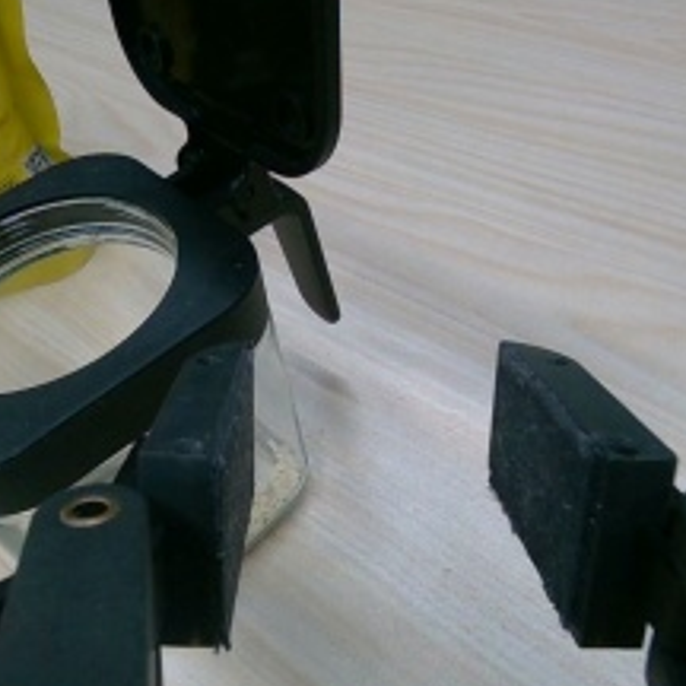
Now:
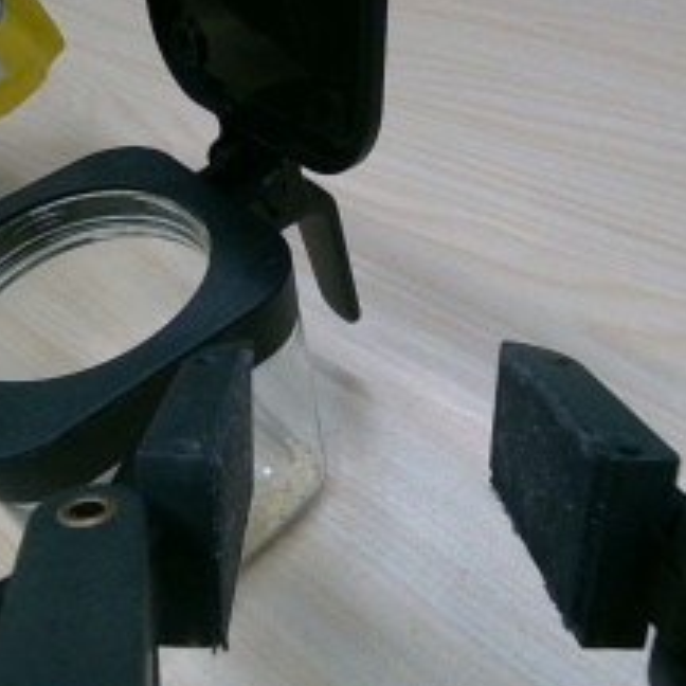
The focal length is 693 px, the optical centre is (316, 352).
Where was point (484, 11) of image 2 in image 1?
[466, 3]
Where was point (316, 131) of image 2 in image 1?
[279, 134]
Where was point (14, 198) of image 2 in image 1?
out of view
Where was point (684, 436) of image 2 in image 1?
[670, 429]
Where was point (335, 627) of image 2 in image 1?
[318, 629]
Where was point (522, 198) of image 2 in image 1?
[505, 192]
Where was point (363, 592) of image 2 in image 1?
[347, 593]
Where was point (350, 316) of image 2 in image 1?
[330, 316]
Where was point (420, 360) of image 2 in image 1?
[403, 358]
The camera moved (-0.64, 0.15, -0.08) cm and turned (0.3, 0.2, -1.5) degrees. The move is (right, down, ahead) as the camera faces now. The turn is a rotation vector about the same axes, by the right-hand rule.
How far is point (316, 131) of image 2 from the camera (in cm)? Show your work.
In image 1: (279, 134)
Lens distortion: small
Corrected for the turn = (279, 134) rotated by (-0.3, -0.2, 1.5) degrees = (282, 137)
Disparity in x = 282 - 316 = -34 px
Pixels from centre = 282 - 316 = -34 px
Depth = (focal length · move right - pixels from centre · move ahead) / disparity = (693 · (-0.64) - (-34) · (-0.08)) / (-34) = (-443.52 - 2.72) / (-34) = -446.24 / (-34) = 13.1 cm
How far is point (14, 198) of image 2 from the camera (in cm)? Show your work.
In image 1: out of view, so can't triangulate
Depth ≈ 15.8 cm
